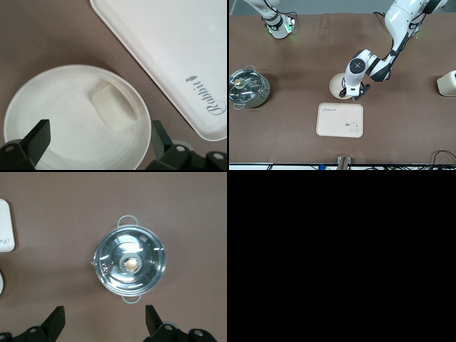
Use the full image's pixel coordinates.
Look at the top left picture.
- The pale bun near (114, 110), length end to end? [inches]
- It measures roughly 2.4 in.
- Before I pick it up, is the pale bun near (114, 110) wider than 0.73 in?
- Yes
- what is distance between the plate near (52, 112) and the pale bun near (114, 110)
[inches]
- It's about 3.6 in.
